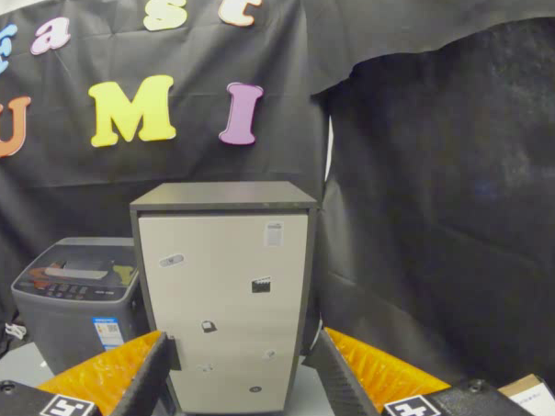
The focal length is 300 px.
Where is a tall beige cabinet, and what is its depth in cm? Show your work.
Pixel: (224, 304)
Opposite edges: (143, 299), (310, 299)
Apparent span = 310 - 143 = 167 px
Actual span ~ 38.3 cm
Depth = focal length * actual span / apparent span = 300 * 38.3 / 167 = 68.8 cm
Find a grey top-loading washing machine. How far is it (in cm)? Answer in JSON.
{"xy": [76, 304], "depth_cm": 63.1}
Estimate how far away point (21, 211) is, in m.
1.12
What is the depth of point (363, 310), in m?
0.98
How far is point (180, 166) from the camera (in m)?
1.19
